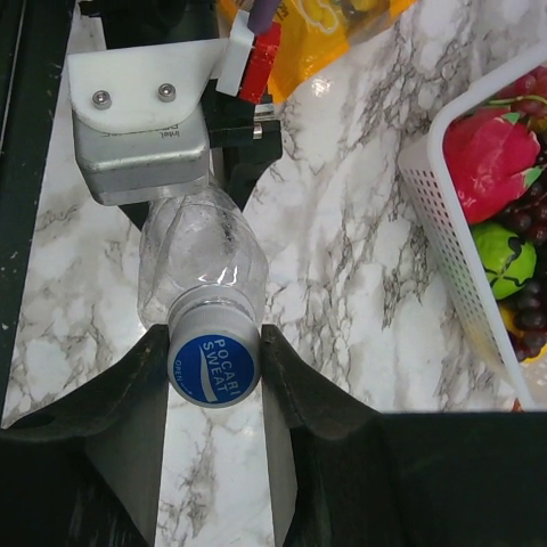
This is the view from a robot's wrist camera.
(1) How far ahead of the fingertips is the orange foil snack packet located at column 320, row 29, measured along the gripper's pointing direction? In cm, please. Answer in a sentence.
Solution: The axial distance from the jaws to the orange foil snack packet located at column 320, row 29 is 28.6 centimetres.
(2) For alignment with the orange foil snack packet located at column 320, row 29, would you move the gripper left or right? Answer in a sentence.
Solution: In this image, the orange foil snack packet located at column 320, row 29 sits on the gripper's right.
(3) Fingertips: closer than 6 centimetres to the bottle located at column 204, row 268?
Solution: Yes.
